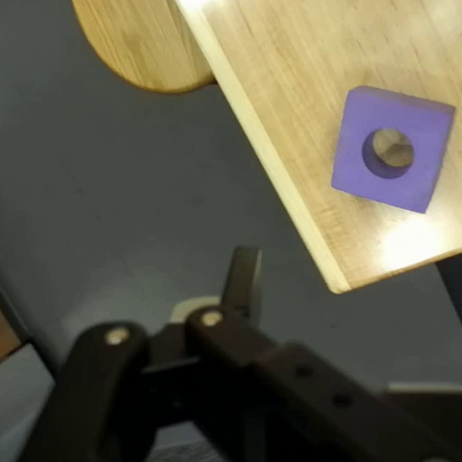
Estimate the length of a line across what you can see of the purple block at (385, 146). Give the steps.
Physical size ≈ 7.8 cm
Edges: (338, 135), (442, 161)
Size in the image = √((442 − 338)² + (161 − 135)²) = 107 px
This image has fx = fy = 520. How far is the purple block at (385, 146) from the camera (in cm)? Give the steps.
Depth = focal length × physical size ÷ size in the image = 520 × 7.8 ÷ 107 = 37.9 cm
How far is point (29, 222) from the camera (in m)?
2.10
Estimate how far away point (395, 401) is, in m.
0.09
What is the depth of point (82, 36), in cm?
169.6
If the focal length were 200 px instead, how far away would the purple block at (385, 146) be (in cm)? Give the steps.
Depth = focal length × physical size ÷ size in the image = 200 × 7.8 ÷ 107 = 14.6 cm
